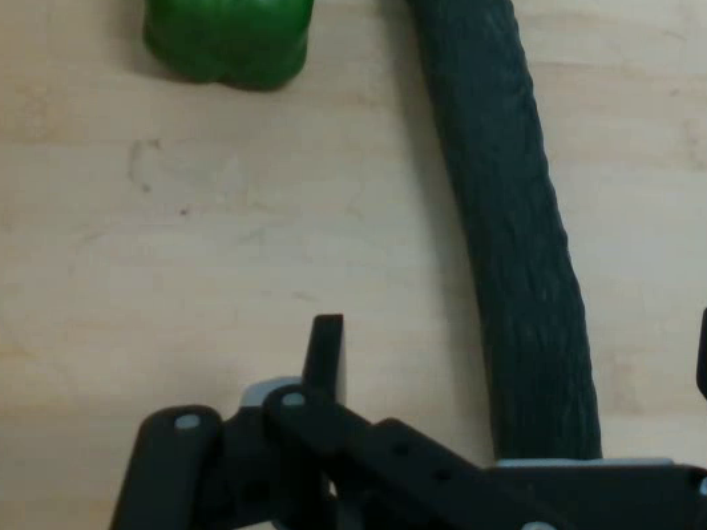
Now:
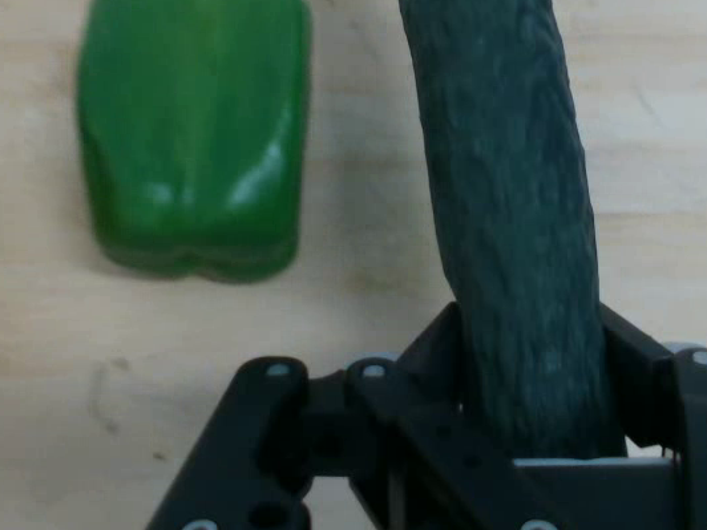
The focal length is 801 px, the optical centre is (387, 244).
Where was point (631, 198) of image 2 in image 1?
[573, 53]
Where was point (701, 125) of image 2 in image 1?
[630, 4]
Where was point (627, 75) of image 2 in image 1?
out of view
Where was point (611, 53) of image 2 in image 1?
out of view
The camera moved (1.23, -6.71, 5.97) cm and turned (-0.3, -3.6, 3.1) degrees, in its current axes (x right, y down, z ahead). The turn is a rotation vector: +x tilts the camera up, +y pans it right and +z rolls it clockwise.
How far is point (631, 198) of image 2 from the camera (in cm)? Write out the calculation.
In image 1: (573, 53)
Lens distortion: small
Without the rotation = (573, 53) rotated by (0.3, 3.6, -3.1) degrees = (616, 34)
Shift in y = 34 - 198 = -164 px
Pixels from centre = 34 - 244 = -210 px
Depth = (focal length * move down - pixels from centre * move ahead) / shift = (801 * (-6.71) - (-210) * 5.97) / (-164) = (-5374.71 - (-1253.7)) / (-164) = -4121.01 / (-164) = 25.1 cm
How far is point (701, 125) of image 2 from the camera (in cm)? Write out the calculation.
In image 1: (630, 4)
Lens distortion: small
Without the rotation = (630, 4) rotated by (0.3, 3.6, -3.1) degrees = (673, -20)
Shift in y = -20 - 125 = -145 px
Pixels from centre = -20 - 244 = -264 px
Depth = (focal length * move down - pixels from centre * move ahead) / shift = (801 * (-6.71) - (-264) * 5.97) / (-145) = (-5374.71 - (-1576.08)) / (-145) = -3798.63 / (-145) = 26.2 cm
